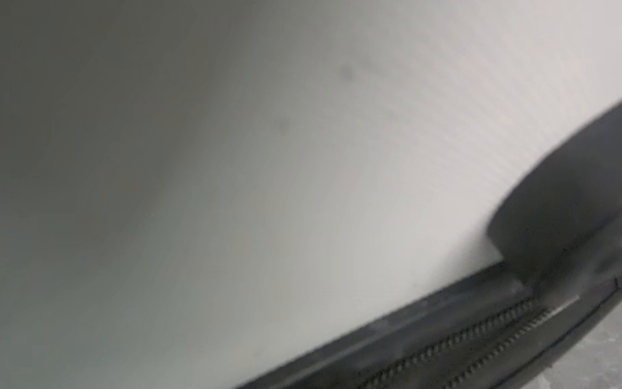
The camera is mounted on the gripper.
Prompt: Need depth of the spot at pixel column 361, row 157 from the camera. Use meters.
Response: The depth is 0.056 meters.

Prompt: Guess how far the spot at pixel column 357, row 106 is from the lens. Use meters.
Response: It's 0.052 meters away.

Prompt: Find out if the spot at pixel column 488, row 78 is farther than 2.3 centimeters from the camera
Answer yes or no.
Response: yes

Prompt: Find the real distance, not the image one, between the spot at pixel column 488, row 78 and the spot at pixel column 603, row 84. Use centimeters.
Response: Around 2.5 centimeters, point to point.

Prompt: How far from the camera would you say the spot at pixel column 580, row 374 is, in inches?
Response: I'd estimate 7.9 inches.

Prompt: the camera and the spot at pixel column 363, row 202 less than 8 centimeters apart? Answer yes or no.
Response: yes

